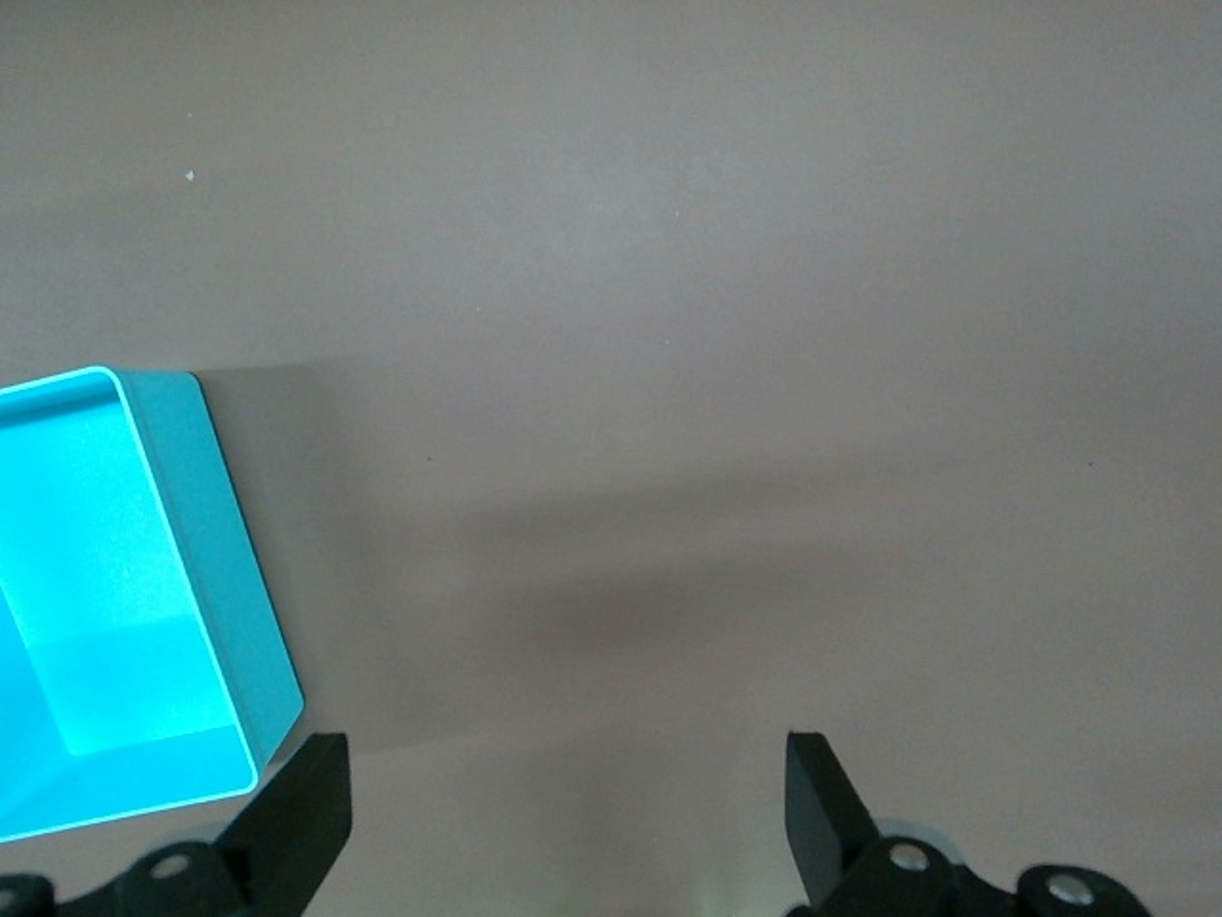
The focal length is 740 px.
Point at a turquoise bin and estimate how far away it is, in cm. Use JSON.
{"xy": [149, 696], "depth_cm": 63.3}
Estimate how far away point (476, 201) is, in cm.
55.1
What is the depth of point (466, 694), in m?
0.633
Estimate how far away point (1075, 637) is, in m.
0.612
